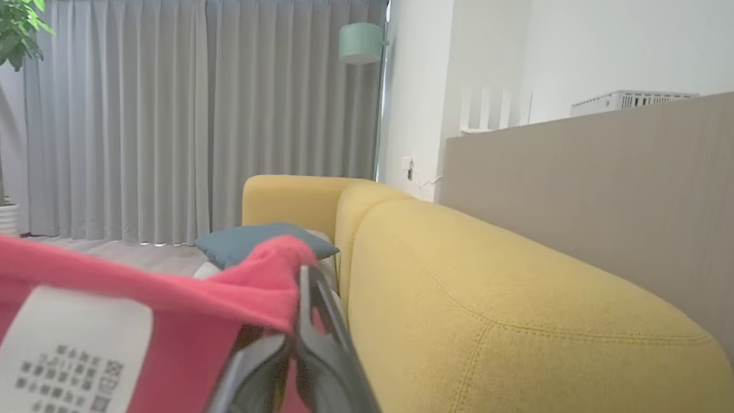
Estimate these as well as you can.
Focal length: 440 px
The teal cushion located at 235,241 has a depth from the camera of one hundred seventy-one centimetres.
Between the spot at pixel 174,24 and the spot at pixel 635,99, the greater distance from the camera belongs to the spot at pixel 174,24.
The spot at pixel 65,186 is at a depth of three hundred fifty centimetres.
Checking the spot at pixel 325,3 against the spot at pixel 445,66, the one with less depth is the spot at pixel 445,66.
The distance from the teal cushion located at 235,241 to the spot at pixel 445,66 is one hundred four centimetres.
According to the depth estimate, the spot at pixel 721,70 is eighty-nine centimetres from the camera.
